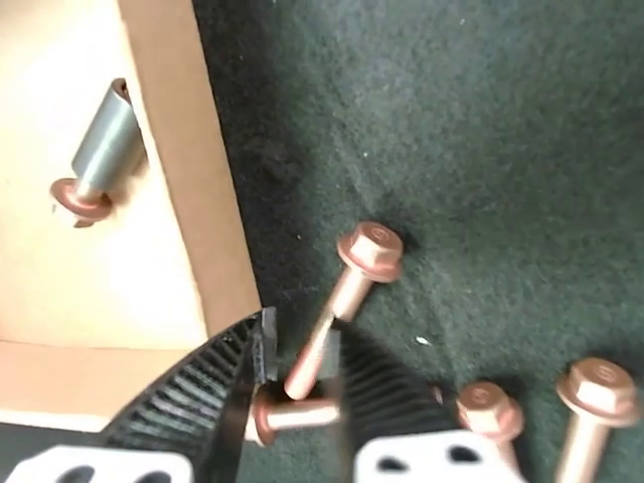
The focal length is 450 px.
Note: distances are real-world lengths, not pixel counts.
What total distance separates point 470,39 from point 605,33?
36 millimetres

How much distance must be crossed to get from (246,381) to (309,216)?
77 mm

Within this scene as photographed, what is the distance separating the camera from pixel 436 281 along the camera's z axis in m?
0.166

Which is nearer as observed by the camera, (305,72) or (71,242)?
(305,72)

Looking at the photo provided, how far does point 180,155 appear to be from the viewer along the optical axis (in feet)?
0.472

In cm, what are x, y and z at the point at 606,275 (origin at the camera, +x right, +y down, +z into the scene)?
(9.1, 1.0, 14.7)

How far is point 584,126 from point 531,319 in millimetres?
66

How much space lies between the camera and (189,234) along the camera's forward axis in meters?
0.145

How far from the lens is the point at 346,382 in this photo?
0.098 metres

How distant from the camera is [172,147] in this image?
0.460 feet

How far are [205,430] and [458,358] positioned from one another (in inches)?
4.61

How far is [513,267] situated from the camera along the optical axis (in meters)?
0.155

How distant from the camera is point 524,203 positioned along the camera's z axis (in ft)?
0.484

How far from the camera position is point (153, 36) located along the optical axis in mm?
134

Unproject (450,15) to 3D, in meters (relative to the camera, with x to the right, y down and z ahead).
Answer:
(0.037, -0.067, 0.134)

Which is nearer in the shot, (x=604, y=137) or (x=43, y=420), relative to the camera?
(x=604, y=137)

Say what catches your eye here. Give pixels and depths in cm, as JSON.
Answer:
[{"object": "copper bolt", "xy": [347, 292], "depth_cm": 16.6}, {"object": "open cardboard box", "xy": [216, 253], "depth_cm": 16.0}]

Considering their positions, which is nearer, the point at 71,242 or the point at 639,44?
the point at 639,44
